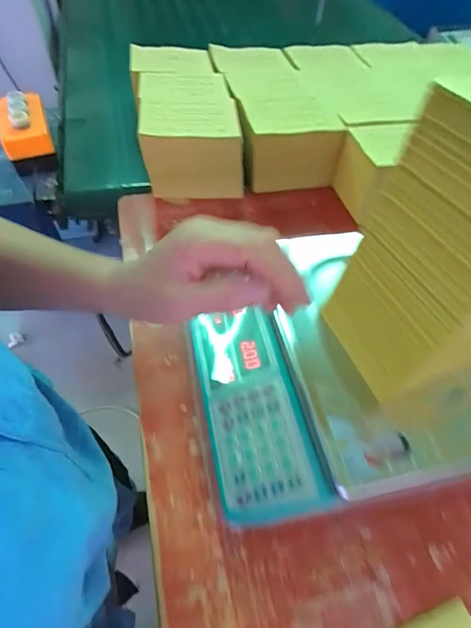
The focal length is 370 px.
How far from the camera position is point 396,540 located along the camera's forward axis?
37.3cm

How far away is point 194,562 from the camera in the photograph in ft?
1.141

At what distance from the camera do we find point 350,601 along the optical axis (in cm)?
34.6

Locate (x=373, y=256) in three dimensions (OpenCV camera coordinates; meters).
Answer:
(0.123, -0.051, 0.332)

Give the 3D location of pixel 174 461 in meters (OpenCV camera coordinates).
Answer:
(-0.067, 0.161, 0.406)

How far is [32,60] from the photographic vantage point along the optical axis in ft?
3.066

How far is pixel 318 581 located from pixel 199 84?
30.23 inches

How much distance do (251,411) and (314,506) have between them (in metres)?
0.103

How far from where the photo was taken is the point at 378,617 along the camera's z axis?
0.336 m

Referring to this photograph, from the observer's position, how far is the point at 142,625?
0.920 meters

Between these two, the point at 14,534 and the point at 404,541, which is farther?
the point at 404,541

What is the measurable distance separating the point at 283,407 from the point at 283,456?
4.5cm

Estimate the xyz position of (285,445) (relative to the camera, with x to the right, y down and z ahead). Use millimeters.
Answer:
(47, 124, 350)

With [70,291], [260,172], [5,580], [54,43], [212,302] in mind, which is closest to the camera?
[5,580]

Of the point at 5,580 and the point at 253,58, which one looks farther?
the point at 253,58

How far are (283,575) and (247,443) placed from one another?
0.405 feet

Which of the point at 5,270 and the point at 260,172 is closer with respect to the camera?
the point at 5,270

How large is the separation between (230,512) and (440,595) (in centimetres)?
21.1

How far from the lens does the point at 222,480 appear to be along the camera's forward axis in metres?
0.365

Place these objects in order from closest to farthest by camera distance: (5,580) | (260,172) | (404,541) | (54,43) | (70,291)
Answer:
(5,580) → (70,291) → (404,541) → (260,172) → (54,43)

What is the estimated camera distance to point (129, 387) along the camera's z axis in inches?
53.68

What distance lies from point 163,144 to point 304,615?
0.627m

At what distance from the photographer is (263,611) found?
1.086 ft
